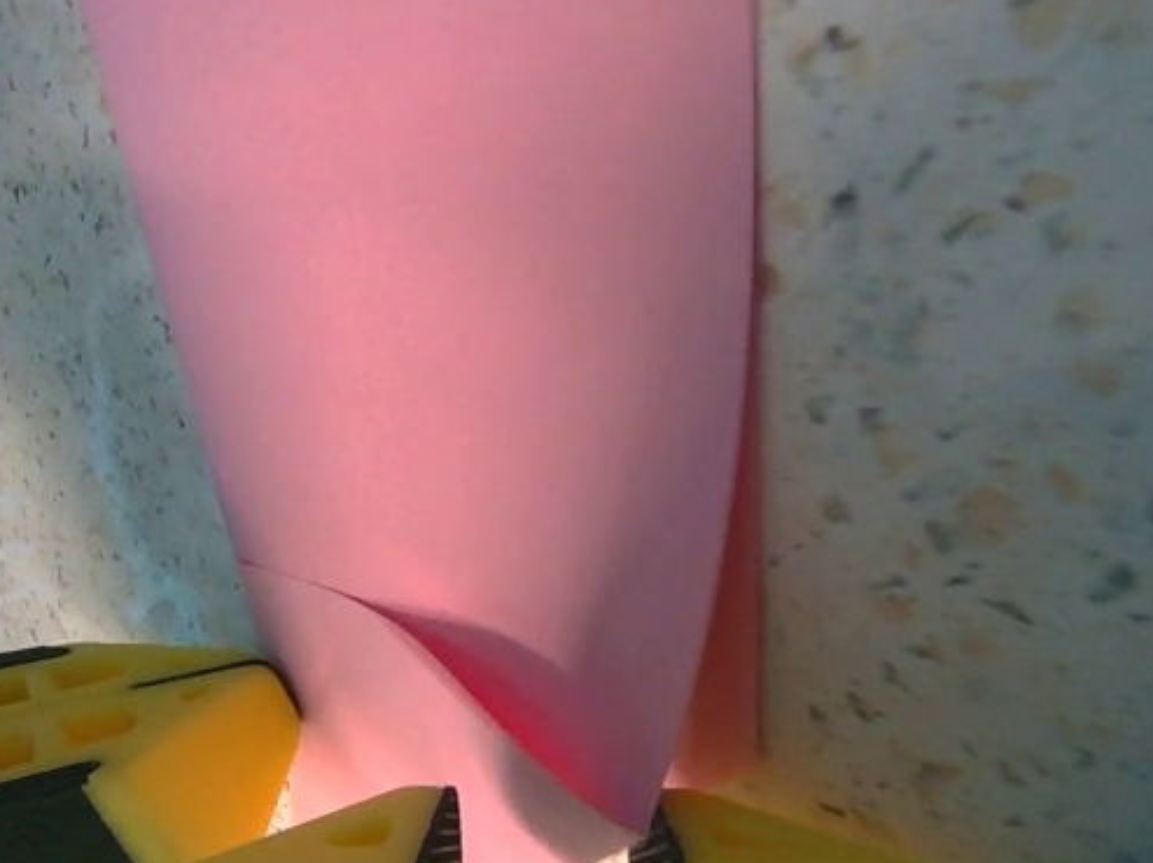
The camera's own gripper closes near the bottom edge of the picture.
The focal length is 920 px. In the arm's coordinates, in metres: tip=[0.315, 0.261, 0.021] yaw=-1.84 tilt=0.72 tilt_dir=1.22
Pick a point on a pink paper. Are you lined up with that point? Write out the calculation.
Pink paper: pixel (439, 157)
Going straight down, the gripper lands at: (622, 767)
Error right in the image ≈ -0.024 m
Error up in the image ≈ 0.063 m
Image right, in the arm's axes = (cos(yaw), sin(yaw)) = (cos(-1.84), sin(-1.84)) = (-0.266, -0.964)
Image up, in the arm's axes = (-sin(yaw), cos(yaw)) = (0.964, -0.266)
Move = error right * image right + error up * image up = -0.024 * (-0.266, -0.964) + 0.063 * (0.964, -0.266) = (0.067, 0.006) m
Goal = tip + move = (0.315, 0.261) + (0.067, 0.006) = (0.382, 0.267) m
Distance to move = sqrt(0.067^2 + 0.006^2) = 0.067 m
Lined up (within 0.02 m)? 0.067 >= 0.02, so no
